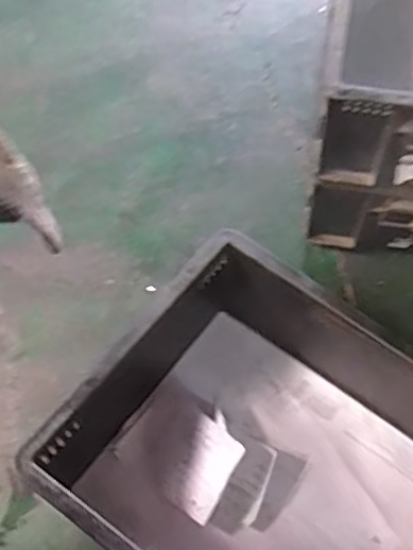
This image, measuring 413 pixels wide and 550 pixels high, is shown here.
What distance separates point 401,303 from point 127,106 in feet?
1.29

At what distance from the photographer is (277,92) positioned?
2.494 feet

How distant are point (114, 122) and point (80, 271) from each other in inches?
7.76

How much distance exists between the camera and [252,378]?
57.2 cm

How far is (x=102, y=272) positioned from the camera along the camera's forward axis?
0.65 meters

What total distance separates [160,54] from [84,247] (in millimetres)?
288

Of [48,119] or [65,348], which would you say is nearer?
[65,348]

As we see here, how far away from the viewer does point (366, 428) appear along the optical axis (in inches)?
21.81

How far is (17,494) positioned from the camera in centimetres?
55.8

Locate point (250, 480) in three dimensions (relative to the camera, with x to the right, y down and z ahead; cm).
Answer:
(3.7, 17.3, 52.2)

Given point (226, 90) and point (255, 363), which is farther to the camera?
point (226, 90)

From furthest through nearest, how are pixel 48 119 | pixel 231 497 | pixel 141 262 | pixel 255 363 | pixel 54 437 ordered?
pixel 48 119, pixel 141 262, pixel 255 363, pixel 231 497, pixel 54 437

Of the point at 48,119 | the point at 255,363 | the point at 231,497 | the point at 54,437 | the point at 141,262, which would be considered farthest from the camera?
the point at 48,119

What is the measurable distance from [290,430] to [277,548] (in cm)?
9.8

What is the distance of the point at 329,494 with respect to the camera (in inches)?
20.68

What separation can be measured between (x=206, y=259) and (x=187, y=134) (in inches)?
10.40

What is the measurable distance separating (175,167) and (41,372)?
0.26 m

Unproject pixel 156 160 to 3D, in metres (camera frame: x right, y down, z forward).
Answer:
(-0.054, -0.126, 0.713)

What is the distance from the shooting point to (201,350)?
1.922ft

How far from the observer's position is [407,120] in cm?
46.7

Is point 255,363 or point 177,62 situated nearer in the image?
point 255,363

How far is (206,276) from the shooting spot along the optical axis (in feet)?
1.72

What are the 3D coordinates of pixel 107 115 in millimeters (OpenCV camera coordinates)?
(-113, -185, 753)
